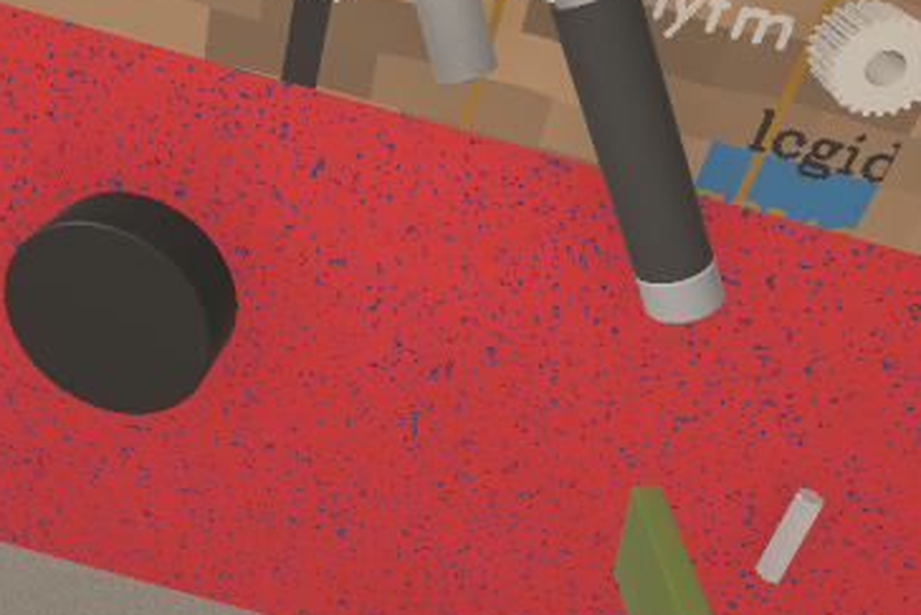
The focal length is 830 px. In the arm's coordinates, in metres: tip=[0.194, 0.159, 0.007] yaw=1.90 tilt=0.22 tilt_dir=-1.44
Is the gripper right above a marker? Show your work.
Marker: pixel (623, 97)
Going straight down, the gripper lands at: (403, 250)
Offset right in the picture ≈ 0.048 m
Offset up in the picture ≈ 0.051 m
Picture right, in the arm's axes = (cos(yaw), sin(yaw)) = (cos(1.90), sin(1.90)) = (-0.323, 0.946)
Picture up, in the arm's axes = (-sin(yaw), cos(yaw)) = (-0.946, -0.323)
Move = offset right × picture right + offset up × picture up = 0.048 × (-0.323, 0.946) + 0.051 × (-0.946, -0.323) = (-0.064, 0.029) m
New position = tip + move = (0.194, 0.159) + (-0.064, 0.029) = (0.130, 0.188) m
Length of the move = √((-0.064)² + 0.029²) = 0.070 m
Lined up (within 0.02 m)? 0.070 ≥ 0.02, so no
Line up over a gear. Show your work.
Gear: pixel (886, 72)
Going straight down, the gripper lands at: (403, 250)
Offset right in the picture ≈ 0.098 m
Offset up in the picture ≈ 0.058 m
Picture right, in the arm's axes = (cos(yaw), sin(yaw)) = (cos(1.90), sin(1.90)) = (-0.323, 0.946)
Picture up, in the arm's axes = (-sin(yaw), cos(yaw)) = (-0.946, -0.323)
Move = offset right × picture right + offset up × picture up = 0.098 × (-0.323, 0.946) + 0.058 × (-0.946, -0.323) = (-0.087, 0.074) m
New position = tip + move = (0.194, 0.159) + (-0.087, 0.074) = (0.107, 0.233) m
Length of the move = √((-0.087)² + 0.074²) = 0.114 m
Lined up already (within 0.02 m)? 0.114 ≥ 0.02, so no
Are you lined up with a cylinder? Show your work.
Cylinder: pixel (122, 302)
Going straight down, the gripper lands at: (403, 250)
Offset right in the picture ≈ -0.073 m
Offset up in the picture ≈ -0.015 m
Picture right, in the arm's axes = (cos(yaw), sin(yaw)) = (cos(1.90), sin(1.90)) = (-0.323, 0.946)
Picture up, in the arm's axes = (-sin(yaw), cos(yaw)) = (-0.946, -0.323)
Move = offset right × picture right + offset up × picture up = -0.073 × (-0.323, 0.946) + (-0.015) × (-0.946, -0.323) = (0.038, -0.064) m
New position = tip + move = (0.194, 0.159) + (0.038, -0.064) = (0.232, 0.095) m
Length of the move = √(0.038² + (-0.064)²) = 0.074 m
Lined up (within 0.02 m)? 0.074 ≥ 0.02, so no
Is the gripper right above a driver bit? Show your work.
Driver bit: pixel (790, 535)
Going straight down, the gripper lands at: (403, 250)
Offset right in the picture ≈ 0.108 m
Offset up in the picture ≈ -0.070 m
Picture right, in the arm's axes = (cos(yaw), sin(yaw)) = (cos(1.90), sin(1.90)) = (-0.323, 0.946)
Picture up, in the arm's axes = (-sin(yaw), cos(yaw)) = (-0.946, -0.323)
Move = offset right × picture right + offset up × picture up = 0.108 × (-0.323, 0.946) + (-0.070) × (-0.946, -0.323) = (0.031, 0.125) m
New position = tip + move = (0.194, 0.159) + (0.031, 0.125) = (0.225, 0.284) m
Length of the move = √(0.031² + 0.125²) = 0.129 m
Lined up (within 0.02 m)? 0.129 ≥ 0.02, so no
